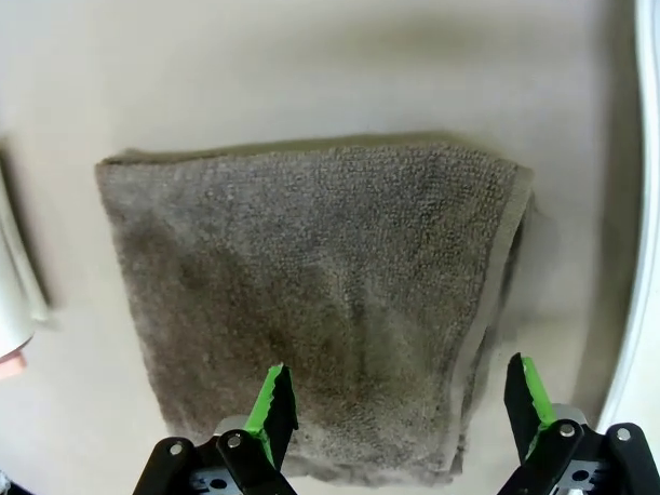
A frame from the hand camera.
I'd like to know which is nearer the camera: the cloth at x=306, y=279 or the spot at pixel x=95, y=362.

the cloth at x=306, y=279

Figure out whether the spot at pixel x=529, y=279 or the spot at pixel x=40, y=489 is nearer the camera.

the spot at pixel x=529, y=279

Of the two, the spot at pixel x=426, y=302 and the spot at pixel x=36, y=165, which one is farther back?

the spot at pixel x=36, y=165

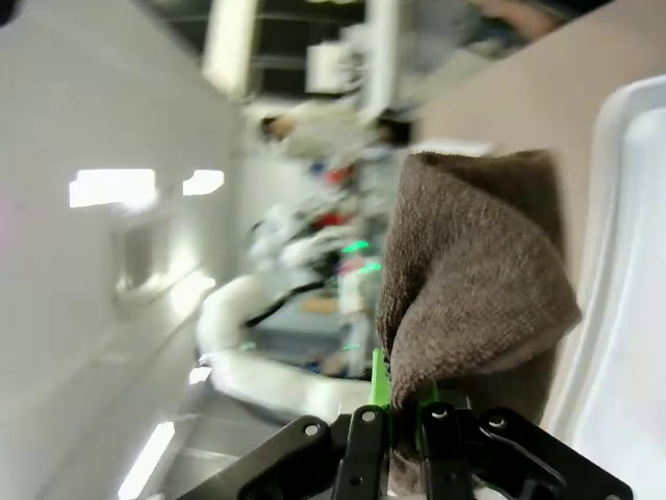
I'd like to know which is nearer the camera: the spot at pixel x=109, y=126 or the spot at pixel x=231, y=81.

the spot at pixel x=109, y=126

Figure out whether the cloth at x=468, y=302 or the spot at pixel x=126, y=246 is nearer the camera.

the cloth at x=468, y=302

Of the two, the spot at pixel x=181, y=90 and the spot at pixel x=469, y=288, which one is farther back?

the spot at pixel x=181, y=90

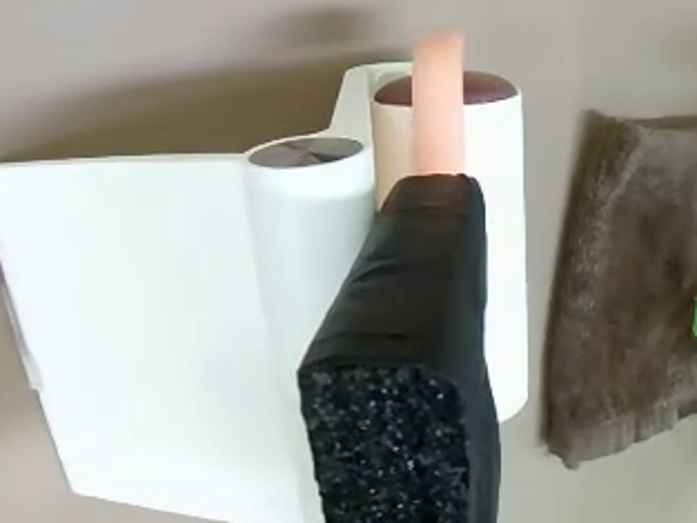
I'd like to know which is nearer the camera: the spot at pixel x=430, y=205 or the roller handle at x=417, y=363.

the roller handle at x=417, y=363

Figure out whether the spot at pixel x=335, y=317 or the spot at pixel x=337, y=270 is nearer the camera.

the spot at pixel x=335, y=317

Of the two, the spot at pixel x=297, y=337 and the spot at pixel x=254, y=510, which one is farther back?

the spot at pixel x=254, y=510

